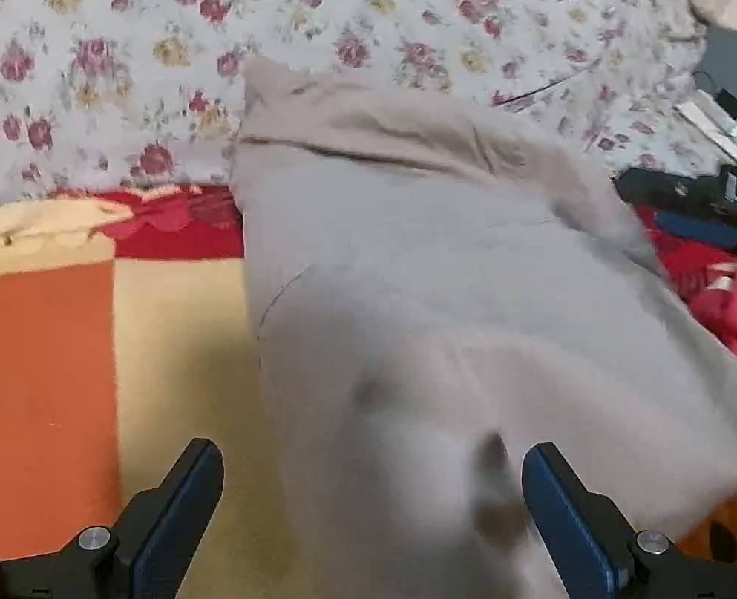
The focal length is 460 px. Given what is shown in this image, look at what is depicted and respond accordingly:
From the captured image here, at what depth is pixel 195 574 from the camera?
14.3cm

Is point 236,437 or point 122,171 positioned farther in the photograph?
point 122,171

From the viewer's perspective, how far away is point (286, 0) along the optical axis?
298mm

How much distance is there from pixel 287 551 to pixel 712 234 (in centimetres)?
27.0

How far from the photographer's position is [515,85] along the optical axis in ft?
1.303

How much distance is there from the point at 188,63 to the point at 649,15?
22.88 inches

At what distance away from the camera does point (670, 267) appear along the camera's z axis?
36.1 centimetres

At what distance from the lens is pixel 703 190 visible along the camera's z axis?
0.506 feet

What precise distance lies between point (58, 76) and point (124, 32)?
56 millimetres

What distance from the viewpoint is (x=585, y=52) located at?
1.381 ft

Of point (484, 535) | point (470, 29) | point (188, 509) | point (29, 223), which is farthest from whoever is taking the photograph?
point (470, 29)

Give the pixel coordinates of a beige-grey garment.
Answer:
[453,324]

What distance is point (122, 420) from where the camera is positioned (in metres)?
0.180

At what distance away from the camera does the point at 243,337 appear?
0.757ft

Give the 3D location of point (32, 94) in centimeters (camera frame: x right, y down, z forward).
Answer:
(-23.6, -15.0, 23.5)

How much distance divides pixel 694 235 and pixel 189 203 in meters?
0.335

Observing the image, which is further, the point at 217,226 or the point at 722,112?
the point at 722,112

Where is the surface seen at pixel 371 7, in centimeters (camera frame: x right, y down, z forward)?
(0.2, -24.6, 32.8)
